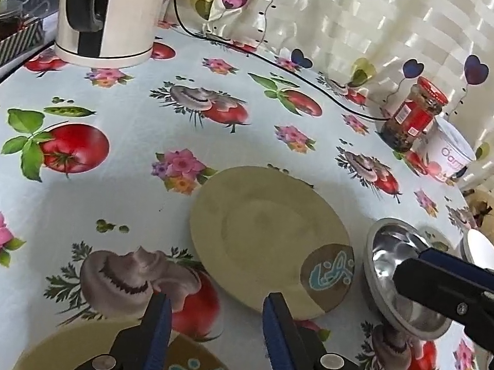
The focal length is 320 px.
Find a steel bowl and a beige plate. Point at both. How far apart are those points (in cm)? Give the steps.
Steel bowl: pixel (392, 242), depth ≈ 28.1 cm
Beige plate: pixel (263, 232), depth ≈ 26.3 cm
Offset in the image plane ≈ 13.7 cm
Depth offset = 28.1 - 26.3 = 1.8 cm
Total distance = sqrt(offset in the image plane^2 + depth offset^2) = sqrt(13.7^2 + 1.8^2) = 13.8 cm
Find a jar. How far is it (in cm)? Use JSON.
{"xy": [423, 103], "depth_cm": 39.8}
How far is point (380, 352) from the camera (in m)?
0.23
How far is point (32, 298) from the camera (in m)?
0.18
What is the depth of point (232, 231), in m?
0.25
